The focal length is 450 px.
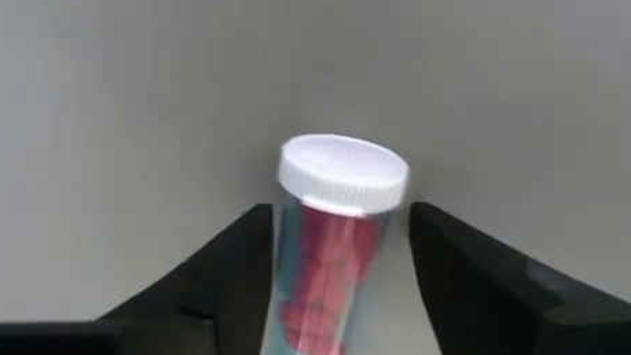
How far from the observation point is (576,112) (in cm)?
9.3

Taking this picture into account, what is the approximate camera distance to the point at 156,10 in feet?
0.319

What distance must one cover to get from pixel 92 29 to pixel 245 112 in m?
0.040

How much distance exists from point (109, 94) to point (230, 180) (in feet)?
0.117

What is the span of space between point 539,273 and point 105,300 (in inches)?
4.35

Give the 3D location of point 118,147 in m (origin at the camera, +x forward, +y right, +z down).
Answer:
(0.110, -0.049, -0.007)

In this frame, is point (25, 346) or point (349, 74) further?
point (349, 74)

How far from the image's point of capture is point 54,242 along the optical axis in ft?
0.400

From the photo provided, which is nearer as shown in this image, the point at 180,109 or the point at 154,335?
the point at 154,335

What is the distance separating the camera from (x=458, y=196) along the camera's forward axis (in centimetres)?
10.3

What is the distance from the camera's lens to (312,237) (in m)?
0.094

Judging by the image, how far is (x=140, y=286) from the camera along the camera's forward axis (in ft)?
0.403

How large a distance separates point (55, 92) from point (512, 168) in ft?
0.356

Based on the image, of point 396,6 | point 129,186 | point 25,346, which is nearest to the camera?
point 25,346

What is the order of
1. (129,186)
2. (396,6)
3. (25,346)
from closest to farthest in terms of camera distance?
(25,346), (396,6), (129,186)

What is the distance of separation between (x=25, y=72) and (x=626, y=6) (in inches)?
5.24

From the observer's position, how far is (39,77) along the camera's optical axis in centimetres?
10.6

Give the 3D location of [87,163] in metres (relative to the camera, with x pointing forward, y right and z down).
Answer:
(0.112, -0.058, -0.004)

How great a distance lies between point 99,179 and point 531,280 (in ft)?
0.327

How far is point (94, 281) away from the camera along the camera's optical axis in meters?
0.124

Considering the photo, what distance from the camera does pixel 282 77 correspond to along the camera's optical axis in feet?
0.324

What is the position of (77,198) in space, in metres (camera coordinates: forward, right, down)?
(0.116, -0.062, 0.006)
